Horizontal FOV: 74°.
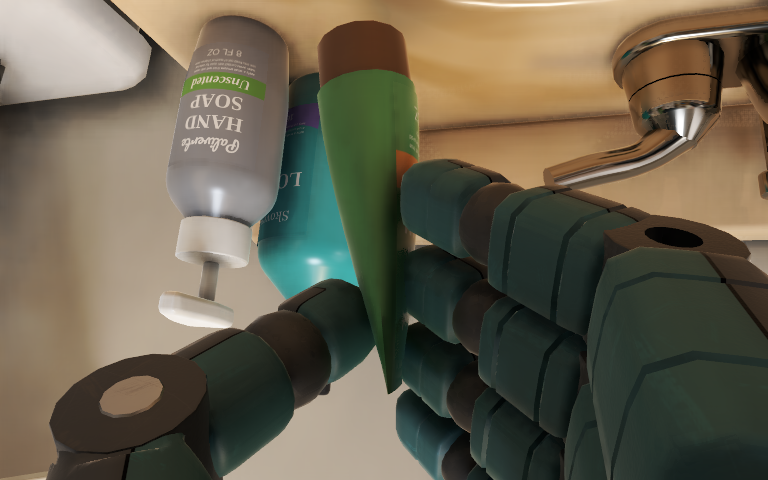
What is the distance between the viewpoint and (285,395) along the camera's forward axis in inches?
5.10

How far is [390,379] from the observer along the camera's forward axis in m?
0.143

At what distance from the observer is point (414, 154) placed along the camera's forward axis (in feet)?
0.569

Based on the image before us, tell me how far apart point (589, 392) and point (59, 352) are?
46.3 cm

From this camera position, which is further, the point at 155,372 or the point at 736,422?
the point at 155,372

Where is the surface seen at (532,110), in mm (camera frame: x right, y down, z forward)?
(99, -86, 337)

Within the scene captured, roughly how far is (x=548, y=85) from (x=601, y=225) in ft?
0.773

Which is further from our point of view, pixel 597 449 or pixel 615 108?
pixel 615 108

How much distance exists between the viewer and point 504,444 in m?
0.132

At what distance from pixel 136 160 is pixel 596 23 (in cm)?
39.9

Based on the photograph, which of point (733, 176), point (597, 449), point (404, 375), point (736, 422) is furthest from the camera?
point (733, 176)

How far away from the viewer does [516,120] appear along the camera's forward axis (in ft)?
1.152

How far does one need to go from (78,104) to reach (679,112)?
0.529 meters

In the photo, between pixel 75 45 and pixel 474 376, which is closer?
pixel 474 376

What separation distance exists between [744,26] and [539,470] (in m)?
0.230

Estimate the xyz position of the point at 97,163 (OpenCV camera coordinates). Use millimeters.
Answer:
(-272, -73, 481)

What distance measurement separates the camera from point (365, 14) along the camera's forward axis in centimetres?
26.0

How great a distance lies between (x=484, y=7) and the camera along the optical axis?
0.252 m

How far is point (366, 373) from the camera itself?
352 mm

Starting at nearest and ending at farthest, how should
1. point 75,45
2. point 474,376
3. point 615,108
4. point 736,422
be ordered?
point 736,422 < point 474,376 < point 615,108 < point 75,45

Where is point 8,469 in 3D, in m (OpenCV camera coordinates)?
(-0.306, 0.187, 0.412)

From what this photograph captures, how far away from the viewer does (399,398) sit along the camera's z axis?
0.186m

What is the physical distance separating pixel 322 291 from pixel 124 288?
0.339 m
